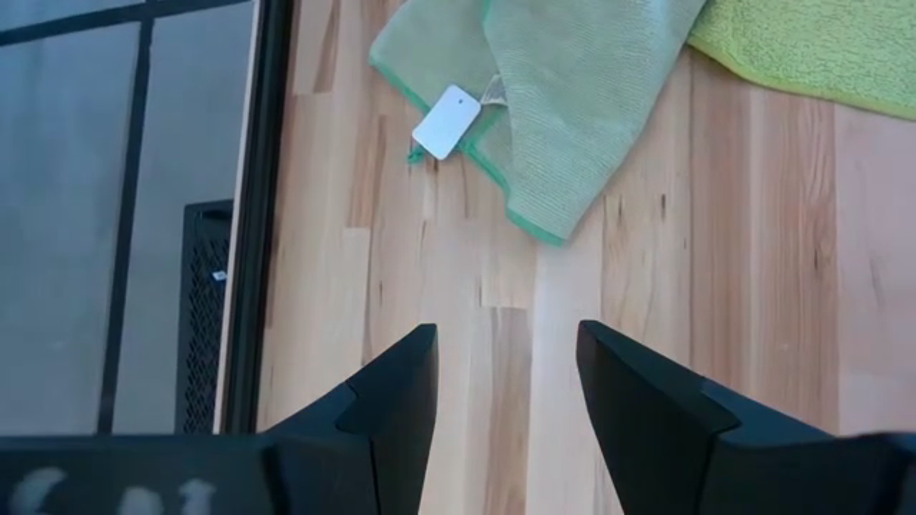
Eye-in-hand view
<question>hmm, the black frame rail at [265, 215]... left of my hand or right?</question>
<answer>It's left for the black frame rail at [265, 215].</answer>
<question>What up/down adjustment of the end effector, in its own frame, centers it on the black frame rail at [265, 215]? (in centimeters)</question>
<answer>Go 4.0 cm down.</answer>
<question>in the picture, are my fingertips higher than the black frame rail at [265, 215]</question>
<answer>No.</answer>
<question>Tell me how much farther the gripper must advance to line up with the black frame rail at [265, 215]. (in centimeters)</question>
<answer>28.1 cm along the approach axis.</answer>
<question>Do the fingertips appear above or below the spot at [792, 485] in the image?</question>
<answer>In the image, the fingertips are above the spot at [792, 485].</answer>
